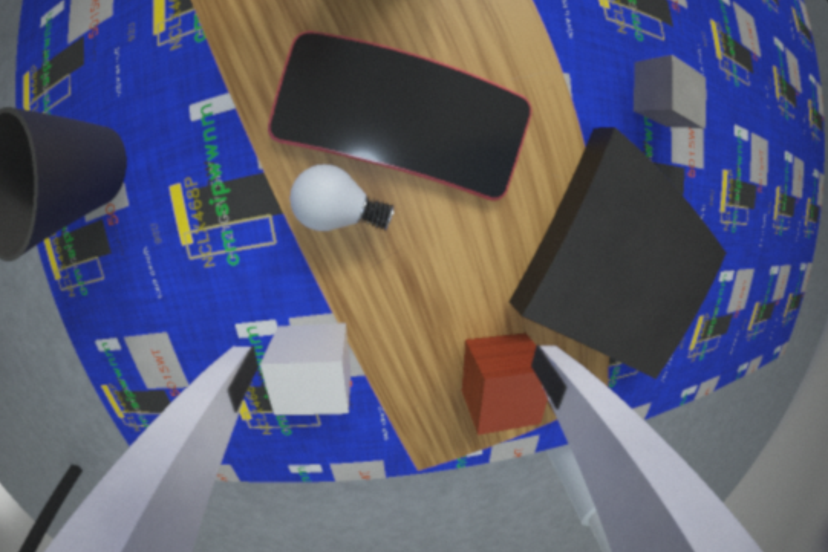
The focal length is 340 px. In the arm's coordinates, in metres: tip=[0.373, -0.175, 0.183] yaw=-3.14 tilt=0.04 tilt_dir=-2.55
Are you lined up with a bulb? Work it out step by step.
Bulb: at (334, 201)
Where the gripper would land: (383, 264)
Offset right in the picture: about -0.026 m
Offset up in the picture: about 0.045 m
Picture right, in the arm's axes = (cos(yaw), sin(yaw)) = (cos(-3.14), sin(-3.14)) = (-1.000, -0.002)
Picture up, in the arm's axes = (-sin(yaw), cos(yaw)) = (0.002, -1.000)
Move = offset right * picture right + offset up * picture up = -0.026 * (-1.000, -0.002) + 0.045 * (0.002, -1.000) = (0.026, -0.045) m
Goal = tip + move = (0.373, -0.175) + (0.026, -0.045) = (0.399, -0.220) m
Distance to move = sqrt(0.026^2 + (-0.045)^2) = 0.052 m
Lined up (within 0.02 m)? 0.052 >= 0.02, so no
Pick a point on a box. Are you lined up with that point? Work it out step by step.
Box: at (620, 259)
Where the gripper would land: (383, 264)
Offset right in the picture: about 0.164 m
Offset up in the picture: about 0.016 m
Picture right, in the arm's axes = (cos(yaw), sin(yaw)) = (cos(-3.14), sin(-3.14)) = (-1.000, -0.002)
Picture up, in the arm's axes = (-sin(yaw), cos(yaw)) = (0.002, -1.000)
Move = offset right * picture right + offset up * picture up = 0.164 * (-1.000, -0.002) + 0.016 * (0.002, -1.000) = (-0.164, -0.016) m
Goal = tip + move = (0.373, -0.175) + (-0.164, -0.016) = (0.209, -0.191) m
Distance to move = sqrt((-0.164)^2 + (-0.016)^2) = 0.165 m
Lined up (within 0.02 m)? 0.165 >= 0.02, so no
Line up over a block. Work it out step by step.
Block: at (308, 369)
Where the gripper would land: (383, 264)
Offset right in the picture: about -0.045 m
Offset up in the picture: about -0.048 m
Picture right, in the arm's axes = (cos(yaw), sin(yaw)) = (cos(-3.14), sin(-3.14)) = (-1.000, -0.002)
Picture up, in the arm's axes = (-sin(yaw), cos(yaw)) = (0.002, -1.000)
Move = offset right * picture right + offset up * picture up = -0.045 * (-1.000, -0.002) + (-0.048) * (0.002, -1.000) = (0.045, 0.048) m
Goal = tip + move = (0.373, -0.175) + (0.045, 0.048) = (0.418, -0.127) m
Distance to move = sqrt(0.045^2 + 0.048^2) = 0.066 m
Lined up before the move (within 0.02 m)? 0.066 >= 0.02, so no
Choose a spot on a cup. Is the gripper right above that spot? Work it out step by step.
Cup: at (61, 176)
Where the gripper would land: (383, 264)
Offset right in the picture: about -0.170 m
Offset up in the picture: about 0.080 m
Picture right, in the arm's axes = (cos(yaw), sin(yaw)) = (cos(-3.14), sin(-3.14)) = (-1.000, -0.002)
Picture up, in the arm's axes = (-sin(yaw), cos(yaw)) = (0.002, -1.000)
Move = offset right * picture right + offset up * picture up = -0.170 * (-1.000, -0.002) + 0.080 * (0.002, -1.000) = (0.170, -0.080) m
Goal = tip + move = (0.373, -0.175) + (0.170, -0.080) = (0.543, -0.255) m
Distance to move = sqrt(0.170^2 + (-0.080)^2) = 0.188 m
Lined up (within 0.02 m)? 0.188 >= 0.02, so no
